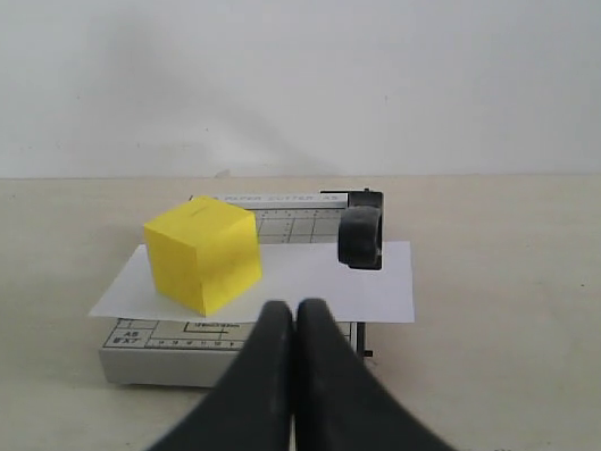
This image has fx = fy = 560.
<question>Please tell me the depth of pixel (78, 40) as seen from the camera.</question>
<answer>I'd estimate 66.8 centimeters.</answer>
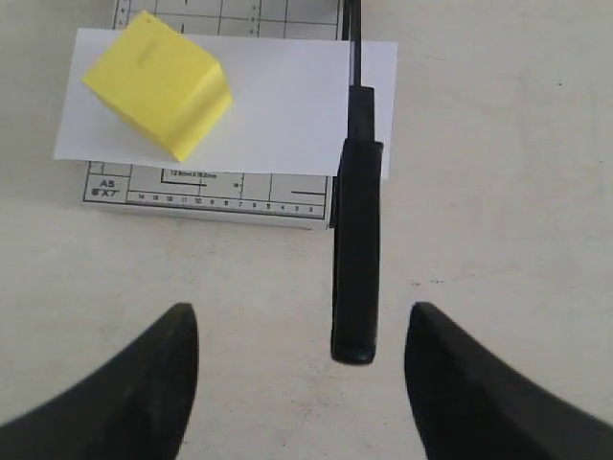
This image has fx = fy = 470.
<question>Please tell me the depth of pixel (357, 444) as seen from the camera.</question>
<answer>I'd estimate 34.2 centimeters.</answer>
